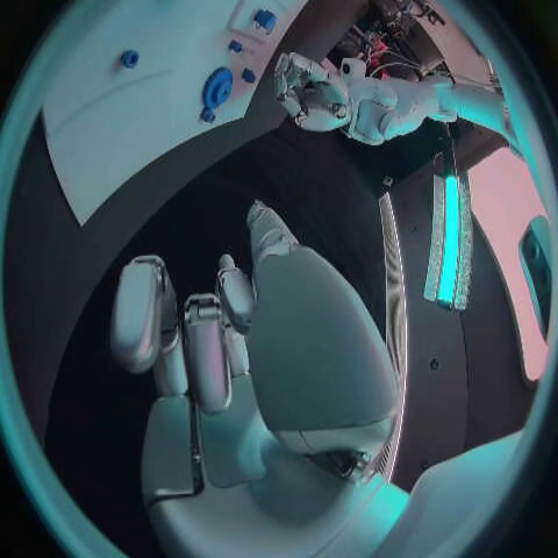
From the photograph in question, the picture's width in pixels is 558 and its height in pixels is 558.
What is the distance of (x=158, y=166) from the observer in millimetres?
196

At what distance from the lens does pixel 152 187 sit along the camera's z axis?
21.5 cm

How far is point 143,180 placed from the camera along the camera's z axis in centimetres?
18.0

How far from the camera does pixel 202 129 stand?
0.232m
